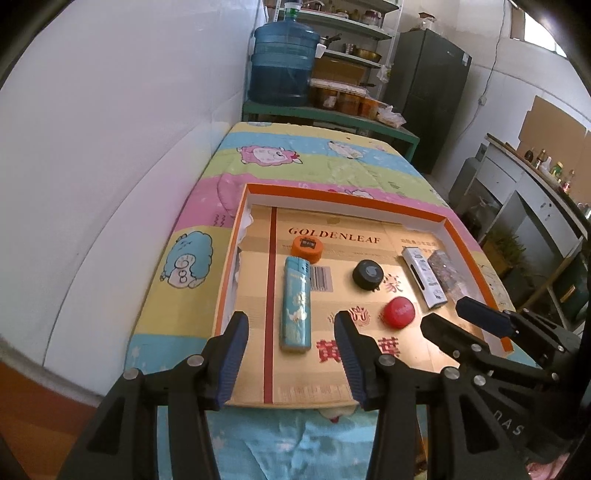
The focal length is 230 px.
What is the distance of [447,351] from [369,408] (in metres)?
0.081

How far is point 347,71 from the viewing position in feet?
2.475

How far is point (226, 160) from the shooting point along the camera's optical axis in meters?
0.369

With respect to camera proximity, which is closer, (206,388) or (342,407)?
(206,388)

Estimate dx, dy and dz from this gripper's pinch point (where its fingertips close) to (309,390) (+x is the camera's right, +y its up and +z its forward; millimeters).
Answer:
(12, -61, 13)

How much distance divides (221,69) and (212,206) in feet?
1.076

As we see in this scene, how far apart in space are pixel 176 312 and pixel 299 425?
129 millimetres

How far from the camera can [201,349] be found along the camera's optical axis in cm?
15.0

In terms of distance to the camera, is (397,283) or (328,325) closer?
(328,325)

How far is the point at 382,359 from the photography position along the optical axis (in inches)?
2.92

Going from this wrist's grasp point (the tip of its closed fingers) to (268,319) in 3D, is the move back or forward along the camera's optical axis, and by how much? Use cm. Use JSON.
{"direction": "forward", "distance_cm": 4.4}

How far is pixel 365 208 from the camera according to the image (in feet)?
0.924

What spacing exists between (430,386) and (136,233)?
0.739ft

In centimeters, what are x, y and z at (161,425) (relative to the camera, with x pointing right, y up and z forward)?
(-9.2, -11.7, 10.5)

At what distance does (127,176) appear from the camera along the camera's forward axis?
0.139 metres

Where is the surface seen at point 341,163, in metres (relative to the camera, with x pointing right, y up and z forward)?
(0.098, 0.188, 0.419)

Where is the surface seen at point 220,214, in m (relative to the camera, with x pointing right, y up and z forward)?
(-0.086, 0.051, 0.259)

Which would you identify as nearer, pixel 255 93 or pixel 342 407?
pixel 342 407

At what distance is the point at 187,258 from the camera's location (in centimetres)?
20.6

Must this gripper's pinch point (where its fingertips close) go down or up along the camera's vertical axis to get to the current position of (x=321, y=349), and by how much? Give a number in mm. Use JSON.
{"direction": "down", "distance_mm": 37}

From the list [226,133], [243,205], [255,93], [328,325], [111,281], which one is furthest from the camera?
[255,93]

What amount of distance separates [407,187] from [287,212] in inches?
11.49

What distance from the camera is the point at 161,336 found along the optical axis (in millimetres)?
151

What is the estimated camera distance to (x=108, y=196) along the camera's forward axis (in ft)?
0.388

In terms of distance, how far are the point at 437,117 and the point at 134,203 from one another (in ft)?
7.561

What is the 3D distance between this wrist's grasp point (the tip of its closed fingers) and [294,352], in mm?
48

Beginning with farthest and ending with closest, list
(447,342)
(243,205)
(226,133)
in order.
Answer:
(226,133), (243,205), (447,342)
